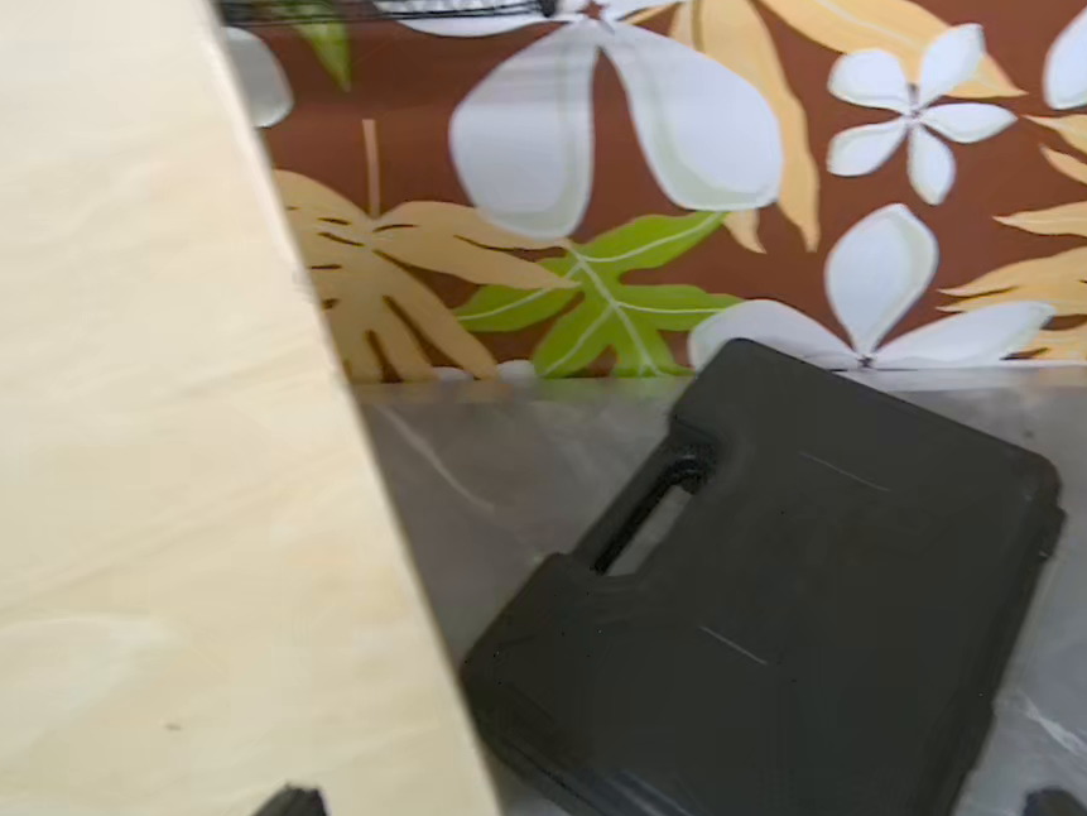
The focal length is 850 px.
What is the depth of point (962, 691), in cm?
32.9
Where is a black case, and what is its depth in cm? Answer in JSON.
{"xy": [746, 697], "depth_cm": 33.0}
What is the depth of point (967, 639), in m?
0.34
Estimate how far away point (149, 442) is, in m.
0.19
